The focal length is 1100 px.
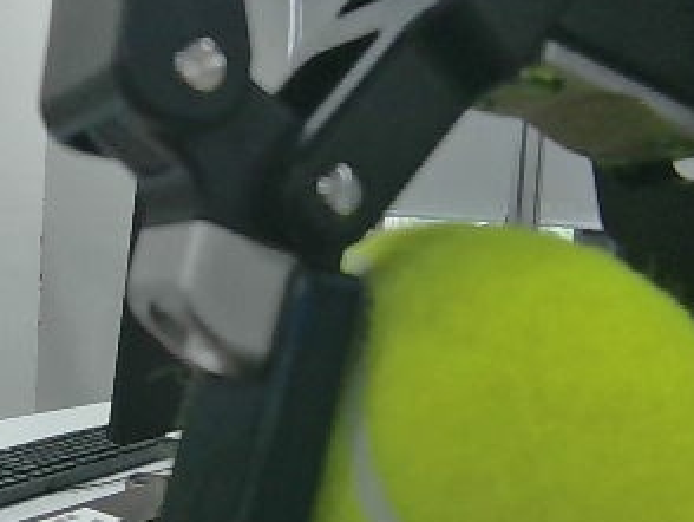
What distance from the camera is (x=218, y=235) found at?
11.6 centimetres

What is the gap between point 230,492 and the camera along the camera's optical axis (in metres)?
0.118

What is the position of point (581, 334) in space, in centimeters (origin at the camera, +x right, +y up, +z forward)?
(2.6, -0.8, 12.8)

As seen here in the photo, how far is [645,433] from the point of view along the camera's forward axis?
0.412 feet

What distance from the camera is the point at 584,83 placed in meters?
0.142

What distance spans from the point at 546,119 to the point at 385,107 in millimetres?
37

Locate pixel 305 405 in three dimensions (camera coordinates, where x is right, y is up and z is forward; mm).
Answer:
(-5, -16, 120)

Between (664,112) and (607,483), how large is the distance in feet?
0.170

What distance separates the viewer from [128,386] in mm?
1012

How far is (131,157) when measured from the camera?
0.389 feet

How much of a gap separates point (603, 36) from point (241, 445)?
68 mm

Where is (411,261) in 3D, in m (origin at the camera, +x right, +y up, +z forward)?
(0.007, 0.000, 0.130)

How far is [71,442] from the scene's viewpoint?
1.433 metres

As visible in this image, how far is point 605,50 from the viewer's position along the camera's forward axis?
0.142m

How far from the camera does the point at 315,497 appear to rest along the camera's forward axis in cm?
12.0
